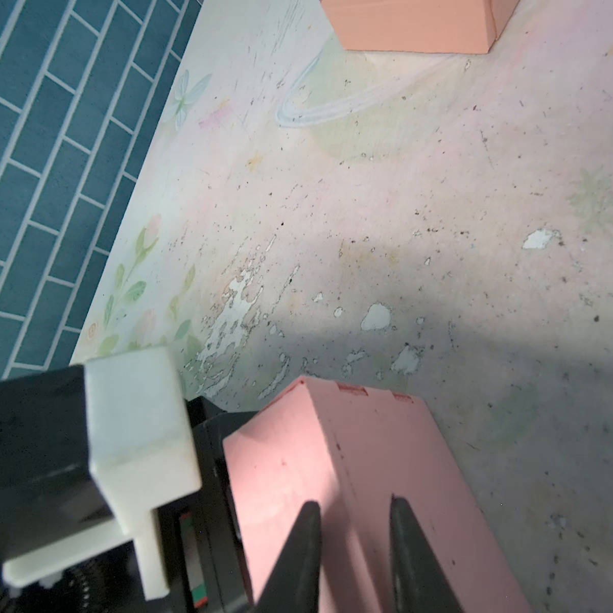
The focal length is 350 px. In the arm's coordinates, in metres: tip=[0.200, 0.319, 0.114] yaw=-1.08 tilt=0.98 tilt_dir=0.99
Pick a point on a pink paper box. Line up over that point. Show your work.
Pink paper box: pixel (344, 445)
Spot straight below the gripper: (363, 515)
Gap right in the picture ≈ -0.005 m
Gap up in the picture ≈ 0.018 m
Picture right, in the arm's axes = (cos(yaw), sin(yaw)) = (cos(-1.08), sin(-1.08)) = (0.471, -0.882)
Picture up, in the arm's axes = (-sin(yaw), cos(yaw)) = (0.882, 0.471)
Move = gap right * picture right + gap up * picture up = -0.005 * (0.471, -0.882) + 0.018 * (0.882, 0.471) = (0.014, 0.013) m
New position = tip + move = (0.200, 0.319) + (0.014, 0.013) = (0.214, 0.332) m
Length of the move = sqrt(0.014^2 + 0.013^2) = 0.019 m
Lined up to begin with (within 0.02 m)? 0.019 < 0.02, so yes
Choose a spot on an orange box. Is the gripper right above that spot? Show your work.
Orange box: pixel (429, 26)
Spot straight below the gripper: (363, 515)
Gap right in the picture ≈ 0.016 m
Gap up in the picture ≈ 0.277 m
Picture right, in the arm's axes = (cos(yaw), sin(yaw)) = (cos(-1.08), sin(-1.08)) = (0.471, -0.882)
Picture up, in the arm's axes = (-sin(yaw), cos(yaw)) = (0.882, 0.471)
Move = gap right * picture right + gap up * picture up = 0.016 * (0.471, -0.882) + 0.277 * (0.882, 0.471) = (0.252, 0.116) m
New position = tip + move = (0.200, 0.319) + (0.252, 0.116) = (0.452, 0.435) m
Length of the move = sqrt(0.252^2 + 0.116^2) = 0.277 m
Lined up (within 0.02 m)? 0.277 >= 0.02, so no
